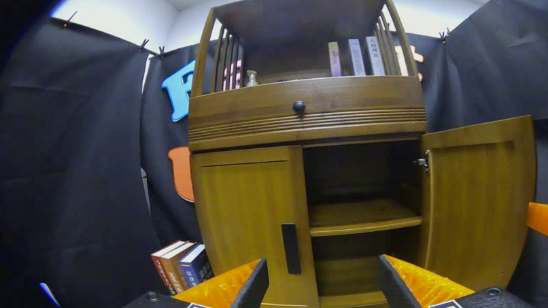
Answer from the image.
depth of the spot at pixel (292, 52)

around 80.1 centimeters

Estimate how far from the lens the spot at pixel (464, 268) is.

around 21.0 centimeters

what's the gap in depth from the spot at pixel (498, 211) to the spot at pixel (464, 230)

around 7.0 centimeters

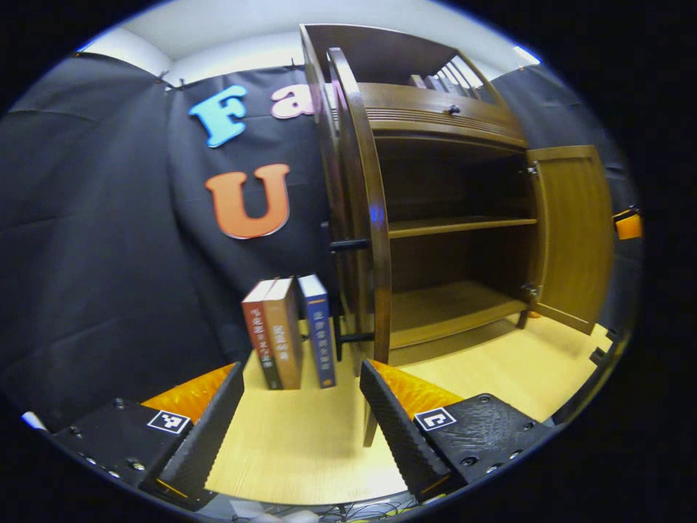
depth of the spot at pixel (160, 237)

around 57.7 centimeters

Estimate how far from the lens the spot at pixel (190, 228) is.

around 70.0 centimeters

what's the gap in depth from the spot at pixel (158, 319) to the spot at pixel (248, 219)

around 22.8 centimeters

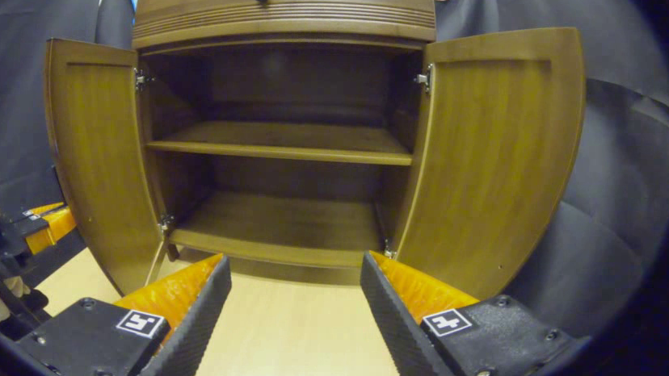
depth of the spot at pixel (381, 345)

around 43.0 centimeters

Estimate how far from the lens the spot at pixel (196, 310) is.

around 8.7 centimeters

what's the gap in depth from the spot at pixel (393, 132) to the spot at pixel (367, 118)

around 11.1 centimeters

